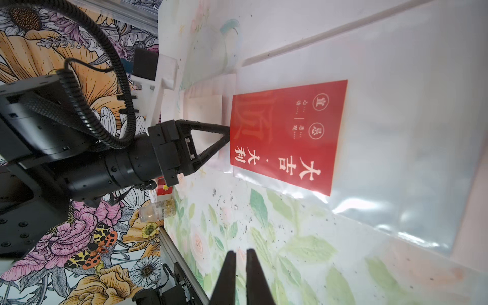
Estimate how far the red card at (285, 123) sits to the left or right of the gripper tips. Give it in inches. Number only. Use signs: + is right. 1.9
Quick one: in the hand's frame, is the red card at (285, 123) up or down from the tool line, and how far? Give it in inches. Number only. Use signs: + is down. -1.5
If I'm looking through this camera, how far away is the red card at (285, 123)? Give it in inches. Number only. 7.4
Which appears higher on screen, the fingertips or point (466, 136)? point (466, 136)
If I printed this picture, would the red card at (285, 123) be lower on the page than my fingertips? no
